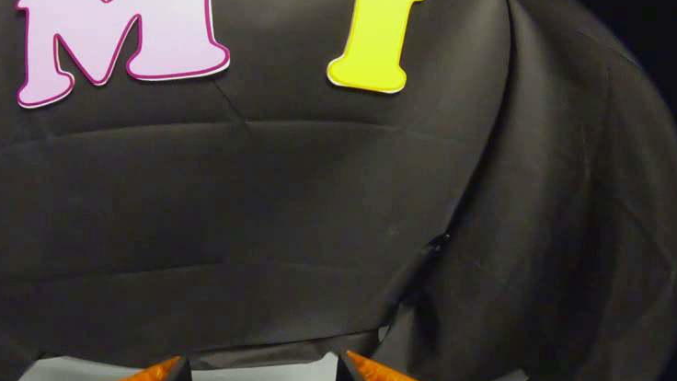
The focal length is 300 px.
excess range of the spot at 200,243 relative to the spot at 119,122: 15.5 cm
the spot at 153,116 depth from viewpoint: 39.1 cm
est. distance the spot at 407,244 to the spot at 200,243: 48.9 cm
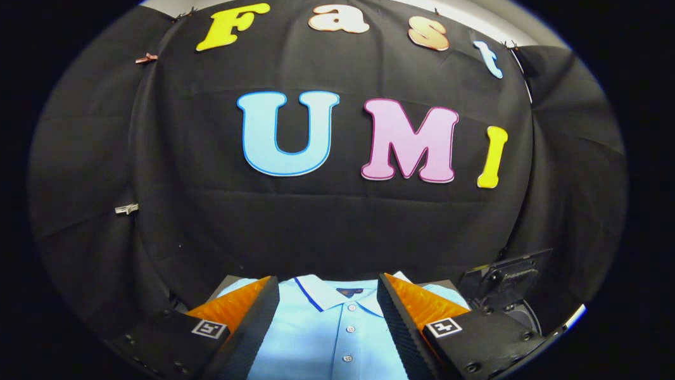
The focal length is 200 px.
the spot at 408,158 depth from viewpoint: 66.7 cm
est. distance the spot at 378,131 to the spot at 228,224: 64.7 cm
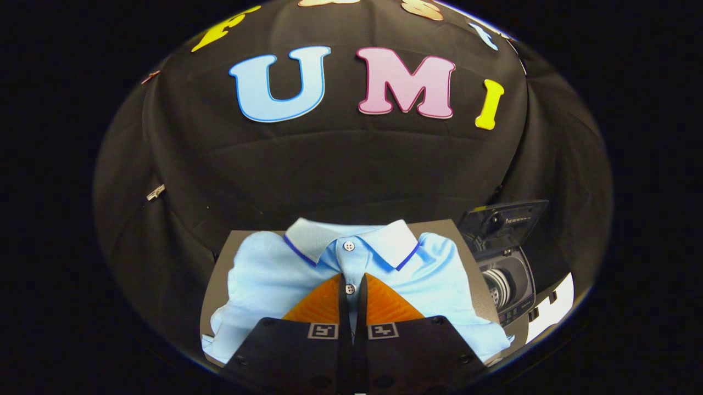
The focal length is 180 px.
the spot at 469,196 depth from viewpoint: 83.9 cm
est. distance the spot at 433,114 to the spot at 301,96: 46.9 cm
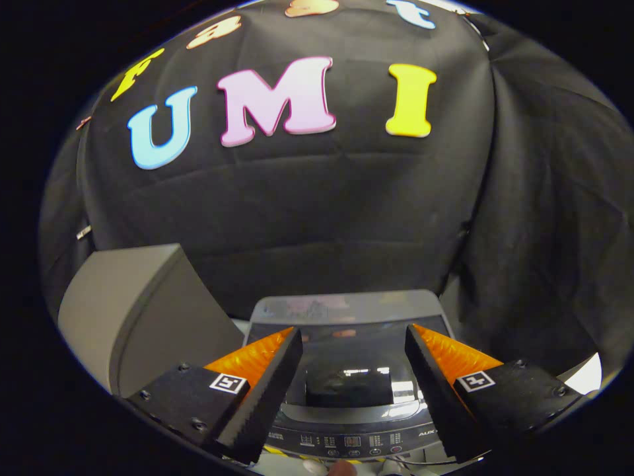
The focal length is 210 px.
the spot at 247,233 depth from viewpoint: 62.4 cm
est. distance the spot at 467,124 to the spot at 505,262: 52.3 cm
